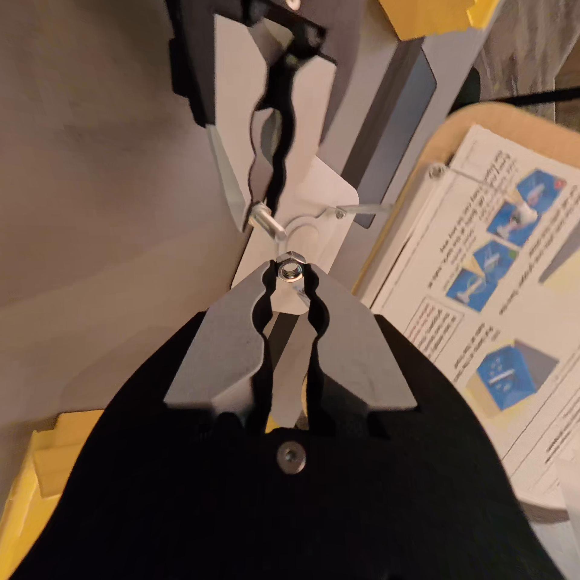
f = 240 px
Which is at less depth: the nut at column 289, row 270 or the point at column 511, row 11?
the nut at column 289, row 270
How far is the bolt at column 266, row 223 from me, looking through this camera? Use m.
~0.155 m
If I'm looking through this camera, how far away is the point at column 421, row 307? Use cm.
~22.4 cm
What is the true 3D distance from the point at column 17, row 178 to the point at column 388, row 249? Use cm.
~29.8 cm
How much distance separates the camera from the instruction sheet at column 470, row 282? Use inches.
~8.6 in
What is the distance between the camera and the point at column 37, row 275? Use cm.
~21.8 cm
